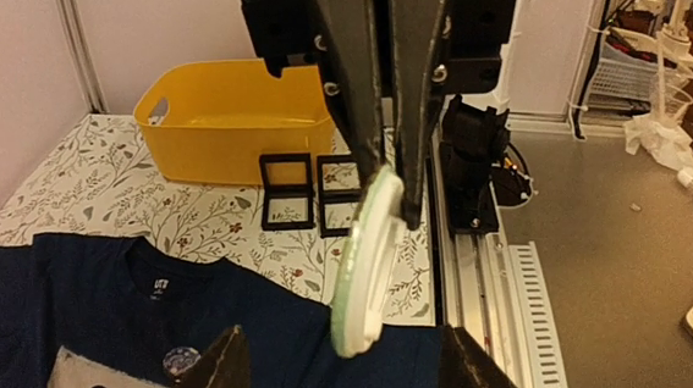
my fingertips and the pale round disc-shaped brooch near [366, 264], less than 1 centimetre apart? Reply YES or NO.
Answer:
NO
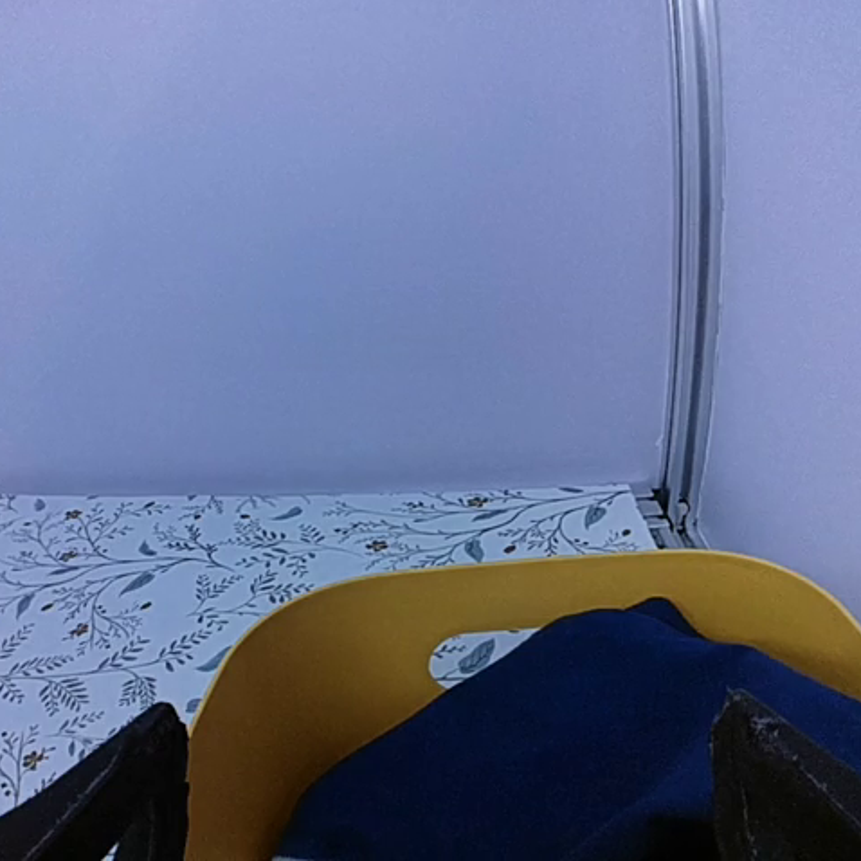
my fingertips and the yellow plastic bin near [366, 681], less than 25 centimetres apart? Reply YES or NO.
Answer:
YES
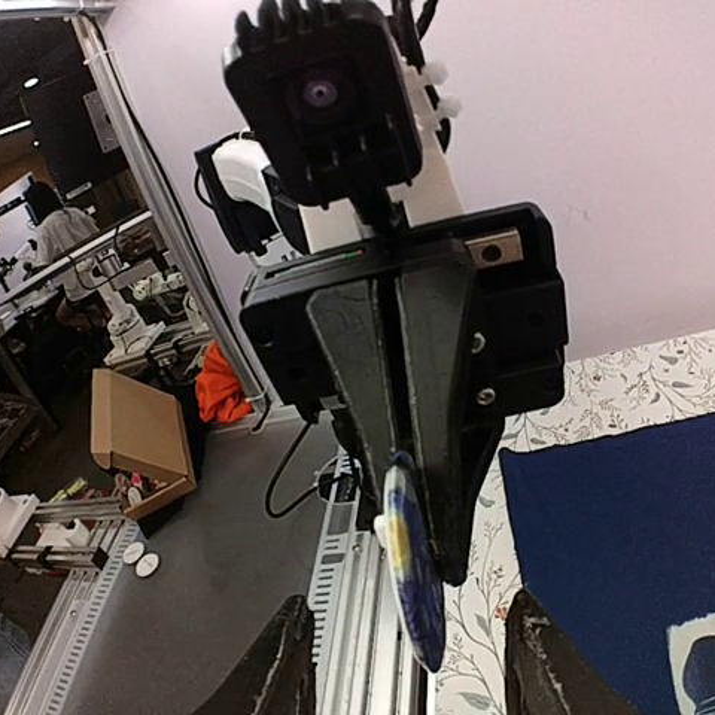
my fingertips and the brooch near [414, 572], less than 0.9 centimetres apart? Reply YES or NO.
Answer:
NO
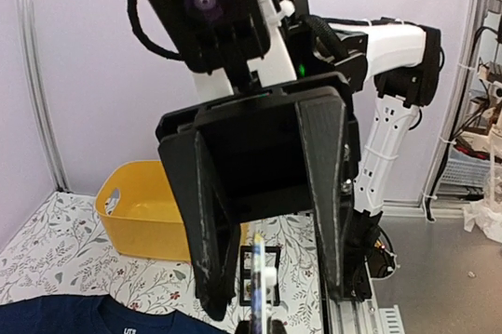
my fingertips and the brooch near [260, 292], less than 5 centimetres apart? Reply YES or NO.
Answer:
YES
